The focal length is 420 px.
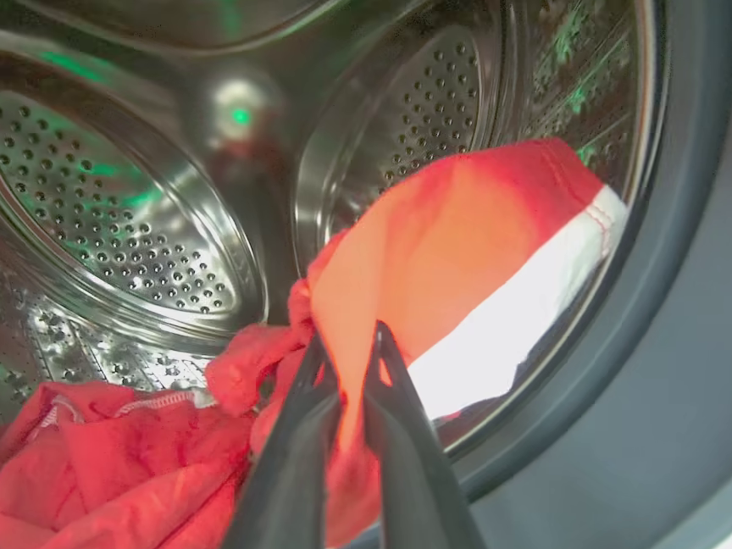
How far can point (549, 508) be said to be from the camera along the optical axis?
142 mm

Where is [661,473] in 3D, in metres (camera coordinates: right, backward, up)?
(0.081, -0.115, -0.055)

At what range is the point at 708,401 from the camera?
10.9 centimetres

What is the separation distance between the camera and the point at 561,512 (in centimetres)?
13.9

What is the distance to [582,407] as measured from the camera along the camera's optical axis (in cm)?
14.5

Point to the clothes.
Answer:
[452, 232]

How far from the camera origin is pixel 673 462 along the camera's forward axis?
0.114 meters

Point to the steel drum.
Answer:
(104,207)

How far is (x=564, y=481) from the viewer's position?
14.0 centimetres

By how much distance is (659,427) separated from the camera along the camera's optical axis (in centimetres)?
12.0

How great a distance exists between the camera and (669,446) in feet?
0.380
